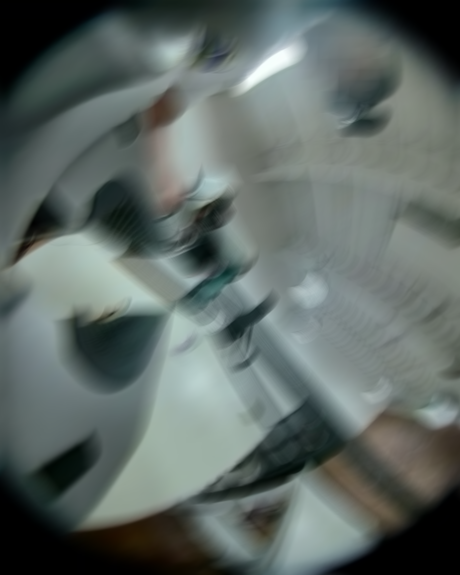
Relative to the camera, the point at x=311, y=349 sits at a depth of 4.56 m.
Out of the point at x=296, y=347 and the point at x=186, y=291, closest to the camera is the point at x=186, y=291.
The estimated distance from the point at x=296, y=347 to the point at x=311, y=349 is 0.57 m.
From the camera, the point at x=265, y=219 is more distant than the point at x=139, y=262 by 0.69 m.
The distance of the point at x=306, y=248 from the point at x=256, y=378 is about 4.96 m.
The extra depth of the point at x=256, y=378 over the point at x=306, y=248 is 1.69 m.
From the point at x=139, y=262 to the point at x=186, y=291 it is 1.11 m.
